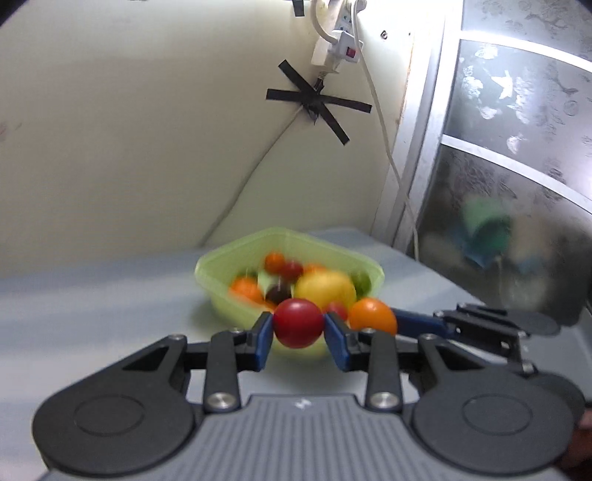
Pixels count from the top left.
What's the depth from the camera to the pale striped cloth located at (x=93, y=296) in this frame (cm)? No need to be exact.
26 centimeters
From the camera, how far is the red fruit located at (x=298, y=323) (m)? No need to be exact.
0.14 meters
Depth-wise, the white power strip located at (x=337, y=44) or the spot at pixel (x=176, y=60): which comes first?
the spot at pixel (x=176, y=60)
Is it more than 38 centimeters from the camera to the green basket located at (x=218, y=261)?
no
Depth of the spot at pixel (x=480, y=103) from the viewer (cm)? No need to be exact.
42 centimeters
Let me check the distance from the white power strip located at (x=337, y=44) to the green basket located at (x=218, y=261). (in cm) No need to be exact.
34 centimeters
